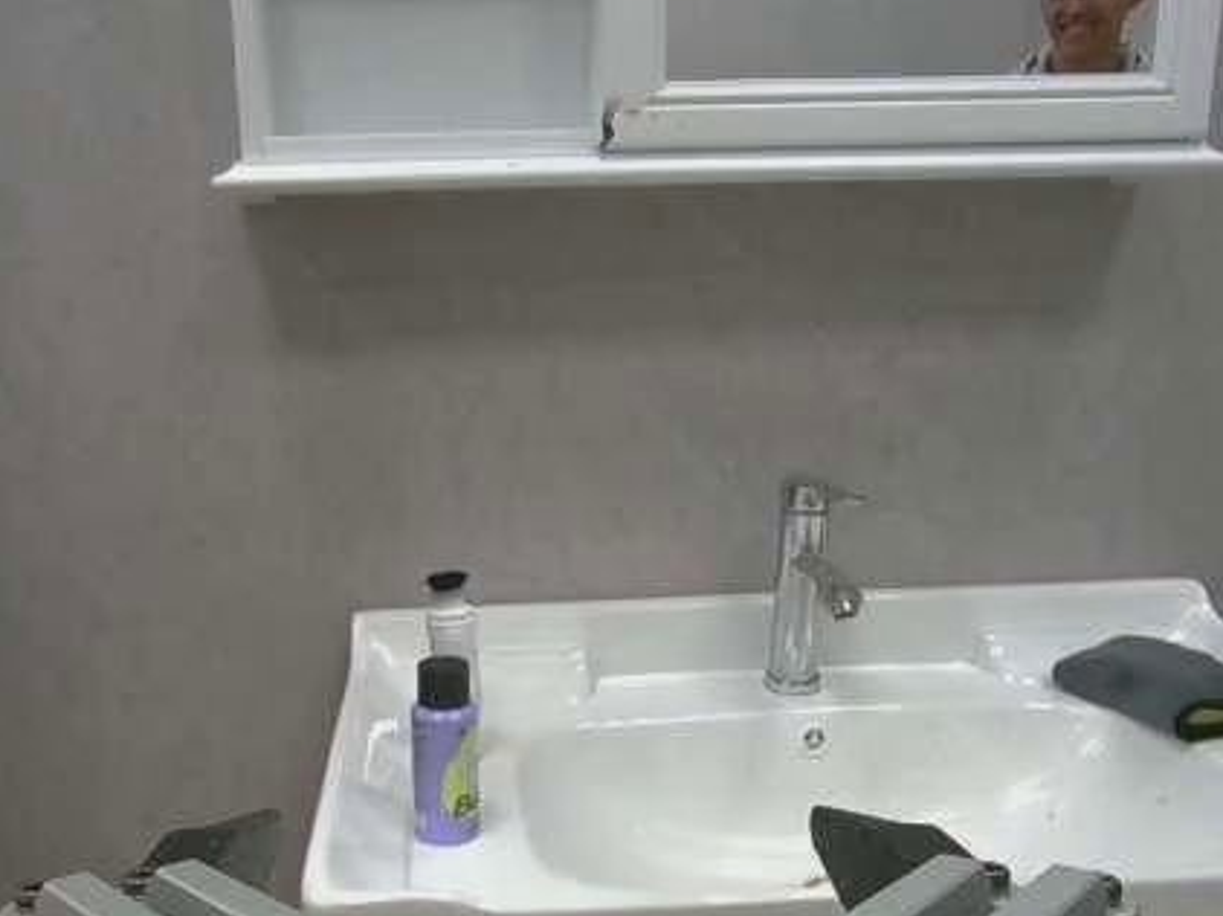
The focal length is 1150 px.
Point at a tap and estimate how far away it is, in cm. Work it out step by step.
Location: (804, 586)
Opposite edges: (810, 690), (824, 485)
Size in the image = √((824 − 810)² + (690 − 485)²) = 205 px
True size ≈ 18.9 cm
Depth = focal length × true size ÷ size in the image = 1150 × 18.9 ÷ 205 = 106.0 cm
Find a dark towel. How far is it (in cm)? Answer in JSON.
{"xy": [1172, 685], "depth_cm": 92.1}
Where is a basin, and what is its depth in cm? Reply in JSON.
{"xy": [862, 787], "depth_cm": 98.0}
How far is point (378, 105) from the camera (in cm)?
95.8
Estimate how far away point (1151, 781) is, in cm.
90.7
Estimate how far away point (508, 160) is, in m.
0.89
